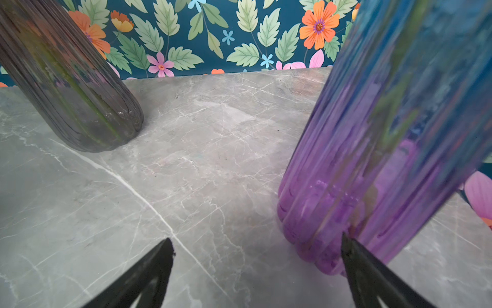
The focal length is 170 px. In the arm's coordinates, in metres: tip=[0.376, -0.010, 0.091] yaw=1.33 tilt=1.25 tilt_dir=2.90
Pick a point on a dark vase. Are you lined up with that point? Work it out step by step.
Dark vase: pixel (66, 93)
Going straight down, the gripper lands at: (257, 279)
Offset right in the image ≈ -0.209 m
Offset up in the image ≈ 0.148 m
Image right, in the arm's axes = (cos(yaw), sin(yaw)) = (cos(1.33), sin(1.33)) = (0.238, 0.971)
Image up, in the arm's axes = (-sin(yaw), cos(yaw)) = (-0.971, 0.238)
Move = offset right × image right + offset up × image up = -0.209 × (0.238, 0.971) + 0.148 × (-0.971, 0.238) = (-0.193, -0.168) m
Goal = tip + move = (0.376, -0.010) + (-0.193, -0.168) = (0.183, -0.178) m
Distance to move = √((-0.193)² + (-0.168)²) = 0.256 m
Lined up (within 0.02 m)? 0.256 ≥ 0.02, so no
